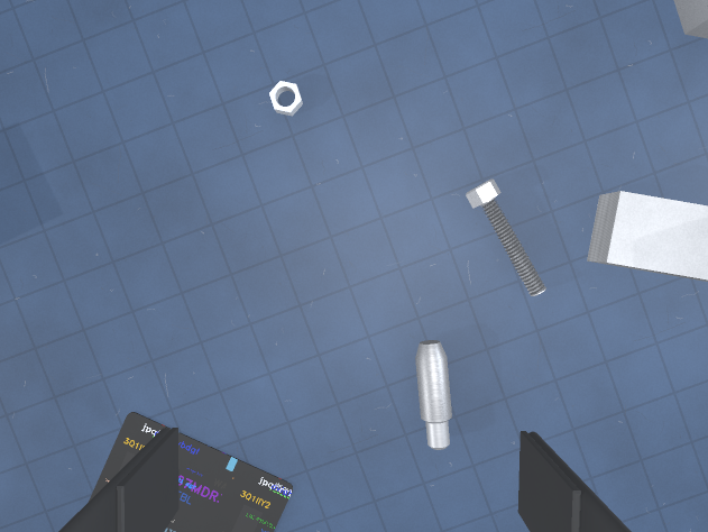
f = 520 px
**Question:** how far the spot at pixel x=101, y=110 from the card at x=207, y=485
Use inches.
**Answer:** approx. 7.2 in

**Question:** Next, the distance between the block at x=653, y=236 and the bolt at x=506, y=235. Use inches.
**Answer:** approx. 2.4 in

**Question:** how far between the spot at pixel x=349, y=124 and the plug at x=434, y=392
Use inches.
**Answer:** approx. 5.0 in

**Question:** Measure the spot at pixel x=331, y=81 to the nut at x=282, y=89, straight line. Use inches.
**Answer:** approx. 0.9 in

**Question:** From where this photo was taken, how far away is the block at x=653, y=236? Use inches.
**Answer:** approx. 8.6 in

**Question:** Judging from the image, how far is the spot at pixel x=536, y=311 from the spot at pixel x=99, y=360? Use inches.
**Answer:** approx. 8.1 in

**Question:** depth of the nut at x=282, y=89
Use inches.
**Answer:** approx. 9.2 in

